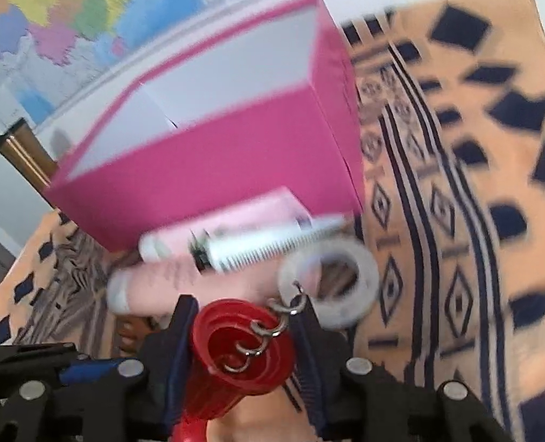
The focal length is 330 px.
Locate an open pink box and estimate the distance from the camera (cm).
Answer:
[212,164], 21.3 cm

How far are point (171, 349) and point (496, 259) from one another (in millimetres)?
171

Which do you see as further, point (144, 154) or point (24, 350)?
point (144, 154)

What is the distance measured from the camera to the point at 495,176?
189mm

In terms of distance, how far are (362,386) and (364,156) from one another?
227 millimetres

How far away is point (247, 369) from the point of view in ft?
0.335

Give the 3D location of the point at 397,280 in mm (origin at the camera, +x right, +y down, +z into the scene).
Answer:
(72, 34, 180)

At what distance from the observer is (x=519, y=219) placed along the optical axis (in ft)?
0.531

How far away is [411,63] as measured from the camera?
1.076 ft

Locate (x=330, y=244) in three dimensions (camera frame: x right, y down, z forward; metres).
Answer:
(0.036, 0.015, 0.204)

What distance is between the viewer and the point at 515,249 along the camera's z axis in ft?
0.500

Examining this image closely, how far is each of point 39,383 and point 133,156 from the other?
0.188m

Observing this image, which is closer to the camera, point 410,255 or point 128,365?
point 128,365

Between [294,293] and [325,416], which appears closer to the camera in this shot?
[325,416]

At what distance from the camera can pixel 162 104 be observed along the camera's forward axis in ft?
1.502

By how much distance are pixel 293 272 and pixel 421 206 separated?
0.317ft

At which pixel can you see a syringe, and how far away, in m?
[256,245], 0.204 m

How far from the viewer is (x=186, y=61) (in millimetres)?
397

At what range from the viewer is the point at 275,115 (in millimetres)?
177
